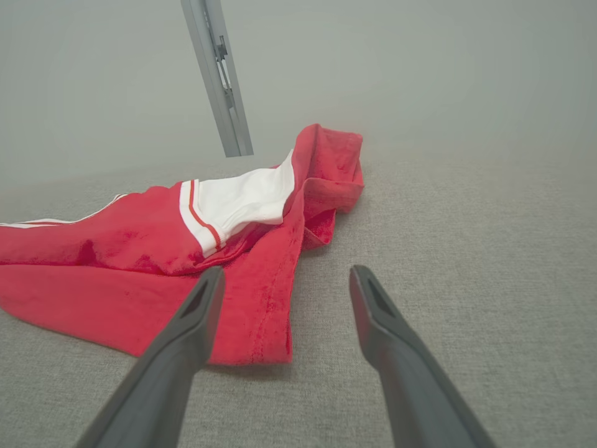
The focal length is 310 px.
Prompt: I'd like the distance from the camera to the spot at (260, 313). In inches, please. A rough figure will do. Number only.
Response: 6

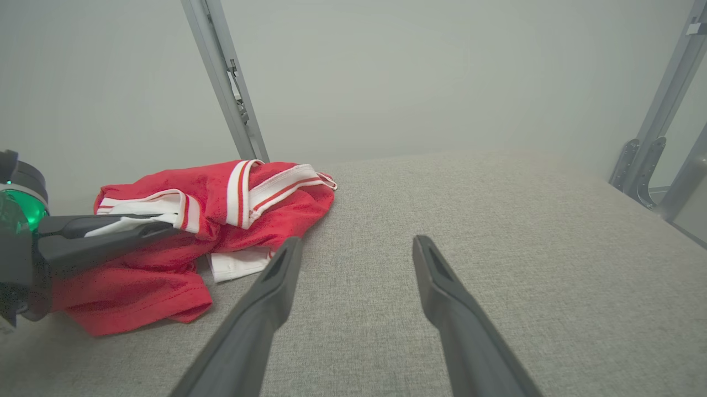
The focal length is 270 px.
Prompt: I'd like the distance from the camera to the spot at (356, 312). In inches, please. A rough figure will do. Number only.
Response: 7

